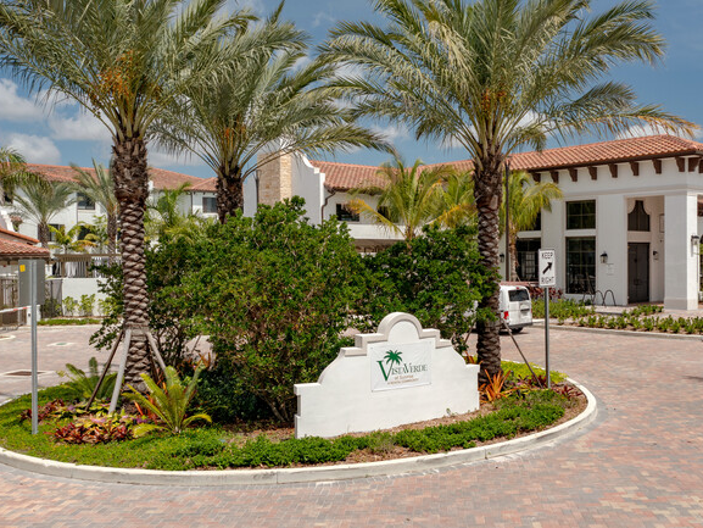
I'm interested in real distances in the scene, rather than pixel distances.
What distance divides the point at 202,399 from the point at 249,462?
2760mm

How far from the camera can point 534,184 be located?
104ft

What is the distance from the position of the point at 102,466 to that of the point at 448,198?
23.8 metres

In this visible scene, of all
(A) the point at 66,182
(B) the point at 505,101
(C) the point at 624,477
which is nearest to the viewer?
(C) the point at 624,477

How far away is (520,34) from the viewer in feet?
36.8

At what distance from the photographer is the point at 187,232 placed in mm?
25778

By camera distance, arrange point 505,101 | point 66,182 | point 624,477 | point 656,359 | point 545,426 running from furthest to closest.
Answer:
point 66,182 > point 656,359 > point 505,101 > point 545,426 > point 624,477

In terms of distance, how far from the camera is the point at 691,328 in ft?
63.8

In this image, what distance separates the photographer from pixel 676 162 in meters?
27.6

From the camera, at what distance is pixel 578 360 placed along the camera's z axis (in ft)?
51.5

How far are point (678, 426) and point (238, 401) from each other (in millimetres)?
6445

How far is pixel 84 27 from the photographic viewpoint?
9774 mm

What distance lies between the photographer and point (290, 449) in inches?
314

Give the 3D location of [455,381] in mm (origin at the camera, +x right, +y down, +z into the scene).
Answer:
(1576, 1780, 10057)

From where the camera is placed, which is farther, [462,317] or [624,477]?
[462,317]

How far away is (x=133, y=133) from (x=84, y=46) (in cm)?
143

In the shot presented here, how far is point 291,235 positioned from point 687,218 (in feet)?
76.5

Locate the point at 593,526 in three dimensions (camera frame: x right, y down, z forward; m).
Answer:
(2.22, 2.40, 6.04)

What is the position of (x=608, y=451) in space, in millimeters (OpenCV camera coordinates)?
(3256, 2377, 8346)

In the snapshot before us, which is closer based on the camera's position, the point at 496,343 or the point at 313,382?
the point at 313,382

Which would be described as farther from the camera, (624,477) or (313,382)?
(313,382)

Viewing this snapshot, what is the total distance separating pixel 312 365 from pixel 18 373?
9.21m

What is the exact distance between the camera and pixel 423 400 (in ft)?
31.7
